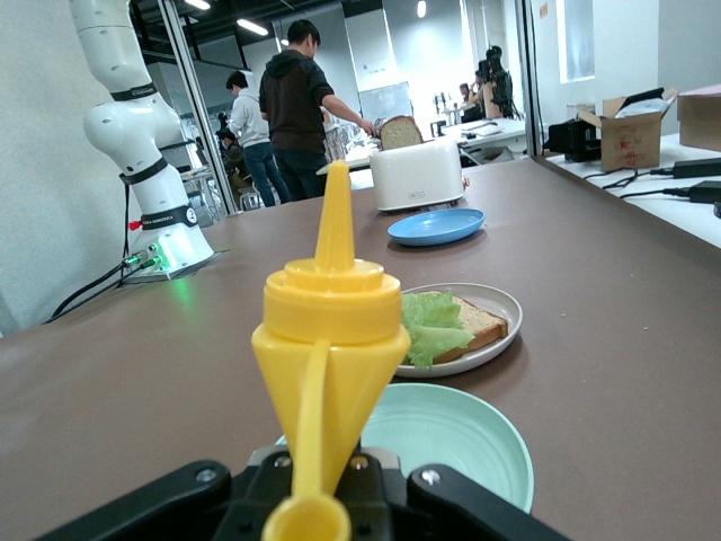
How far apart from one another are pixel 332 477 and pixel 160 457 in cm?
37.4

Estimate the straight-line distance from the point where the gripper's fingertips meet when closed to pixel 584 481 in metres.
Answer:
0.221

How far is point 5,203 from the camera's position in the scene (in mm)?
1000

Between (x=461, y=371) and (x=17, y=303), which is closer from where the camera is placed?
(x=461, y=371)

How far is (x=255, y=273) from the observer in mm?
917

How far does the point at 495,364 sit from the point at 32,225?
3.790ft

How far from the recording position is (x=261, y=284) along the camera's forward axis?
2.740 feet

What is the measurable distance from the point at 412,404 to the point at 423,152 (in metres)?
0.821

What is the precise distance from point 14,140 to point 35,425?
87.3 centimetres

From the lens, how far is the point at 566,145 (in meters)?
1.337

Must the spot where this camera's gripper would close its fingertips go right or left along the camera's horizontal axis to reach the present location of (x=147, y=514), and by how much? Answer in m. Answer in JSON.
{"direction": "left", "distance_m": 0.037}

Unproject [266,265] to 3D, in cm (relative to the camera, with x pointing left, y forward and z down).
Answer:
(21.3, 95.7, -1.5)

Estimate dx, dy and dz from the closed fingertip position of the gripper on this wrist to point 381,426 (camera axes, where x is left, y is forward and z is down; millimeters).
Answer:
(-26, 210, 73)

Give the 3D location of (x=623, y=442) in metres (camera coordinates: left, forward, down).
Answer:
(-0.190, 0.315, 0.124)

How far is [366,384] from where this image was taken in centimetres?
11.2

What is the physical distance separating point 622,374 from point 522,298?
0.188 m

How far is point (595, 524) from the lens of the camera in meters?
0.263

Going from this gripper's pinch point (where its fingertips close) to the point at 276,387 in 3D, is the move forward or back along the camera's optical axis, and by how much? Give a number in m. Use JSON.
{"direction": "back", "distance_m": 0.049}

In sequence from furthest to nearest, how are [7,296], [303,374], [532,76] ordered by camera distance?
[532,76], [7,296], [303,374]

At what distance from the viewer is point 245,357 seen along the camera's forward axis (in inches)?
22.32

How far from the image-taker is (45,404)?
56.1cm

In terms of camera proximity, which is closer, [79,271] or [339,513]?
[339,513]

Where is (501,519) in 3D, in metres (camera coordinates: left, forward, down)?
(-0.030, 0.094, 0.054)

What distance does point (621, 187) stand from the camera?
0.958 m

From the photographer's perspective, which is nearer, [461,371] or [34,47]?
[461,371]

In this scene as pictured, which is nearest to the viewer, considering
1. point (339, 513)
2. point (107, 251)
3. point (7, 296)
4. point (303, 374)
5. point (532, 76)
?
point (339, 513)

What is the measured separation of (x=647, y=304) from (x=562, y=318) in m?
0.092
